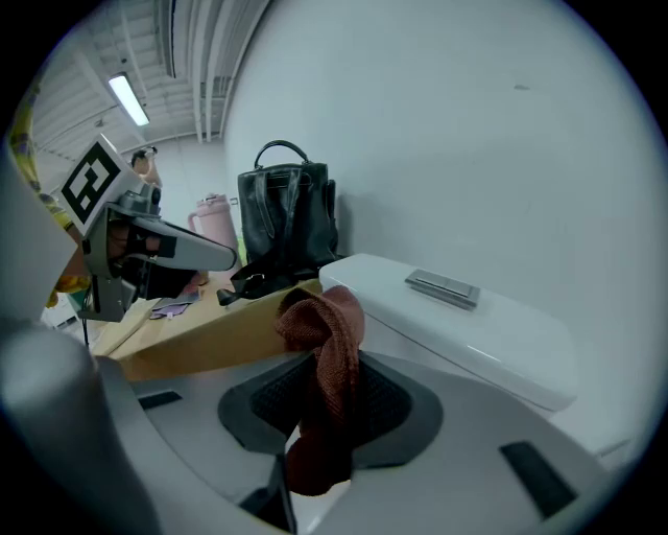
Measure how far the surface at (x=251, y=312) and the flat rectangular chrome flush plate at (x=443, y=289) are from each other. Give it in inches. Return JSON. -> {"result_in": 13.7}
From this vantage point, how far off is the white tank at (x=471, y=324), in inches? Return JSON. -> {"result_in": 4.6}
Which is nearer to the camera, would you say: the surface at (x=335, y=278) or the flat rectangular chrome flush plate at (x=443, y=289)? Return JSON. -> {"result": "flat rectangular chrome flush plate at (x=443, y=289)"}
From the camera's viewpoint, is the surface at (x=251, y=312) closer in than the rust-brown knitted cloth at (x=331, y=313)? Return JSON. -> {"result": false}
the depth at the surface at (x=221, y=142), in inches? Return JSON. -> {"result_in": 82.0}
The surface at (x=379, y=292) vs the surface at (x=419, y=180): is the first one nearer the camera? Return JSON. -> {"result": true}
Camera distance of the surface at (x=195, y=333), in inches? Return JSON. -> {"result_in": 9.6}
